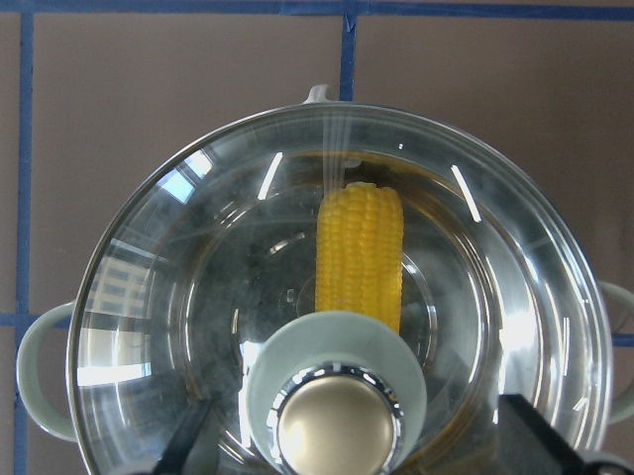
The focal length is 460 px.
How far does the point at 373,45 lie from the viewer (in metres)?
0.34

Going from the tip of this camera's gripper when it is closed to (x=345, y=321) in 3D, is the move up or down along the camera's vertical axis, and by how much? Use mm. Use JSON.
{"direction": "up", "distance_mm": 28}

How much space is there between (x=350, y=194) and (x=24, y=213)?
0.26 m

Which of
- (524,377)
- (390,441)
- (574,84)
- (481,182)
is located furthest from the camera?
(574,84)

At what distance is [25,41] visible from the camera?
0.34 metres

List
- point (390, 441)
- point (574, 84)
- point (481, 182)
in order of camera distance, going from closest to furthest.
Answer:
point (390, 441) → point (481, 182) → point (574, 84)

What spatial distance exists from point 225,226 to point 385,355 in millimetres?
123

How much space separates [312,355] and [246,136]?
0.345ft

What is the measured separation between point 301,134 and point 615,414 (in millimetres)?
203

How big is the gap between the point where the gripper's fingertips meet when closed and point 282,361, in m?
0.03

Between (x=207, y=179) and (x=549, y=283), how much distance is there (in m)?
0.17

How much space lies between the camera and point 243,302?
0.932ft

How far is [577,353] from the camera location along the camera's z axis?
0.21m

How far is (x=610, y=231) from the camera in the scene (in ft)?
1.09

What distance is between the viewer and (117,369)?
21.9 centimetres

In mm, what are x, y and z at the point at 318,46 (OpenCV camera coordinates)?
(-3, -139, 336)

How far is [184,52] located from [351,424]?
0.973ft

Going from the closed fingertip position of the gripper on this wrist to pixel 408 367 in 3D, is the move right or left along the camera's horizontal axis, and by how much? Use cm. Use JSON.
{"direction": "right", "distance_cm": 2.1}

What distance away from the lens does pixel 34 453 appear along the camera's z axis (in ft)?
1.15

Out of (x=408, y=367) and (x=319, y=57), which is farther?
(x=319, y=57)

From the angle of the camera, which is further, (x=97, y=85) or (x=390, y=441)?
(x=97, y=85)

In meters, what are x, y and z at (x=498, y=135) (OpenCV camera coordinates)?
(0.128, -0.072, 0.333)

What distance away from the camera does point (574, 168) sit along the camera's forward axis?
0.33 metres

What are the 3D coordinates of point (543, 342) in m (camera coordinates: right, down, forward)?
(0.106, 0.052, 0.220)

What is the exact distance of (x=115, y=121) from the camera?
34.1 cm

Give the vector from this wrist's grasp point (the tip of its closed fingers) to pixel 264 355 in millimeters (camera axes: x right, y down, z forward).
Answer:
(-33, -14, 15)

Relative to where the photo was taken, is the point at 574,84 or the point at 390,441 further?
the point at 574,84
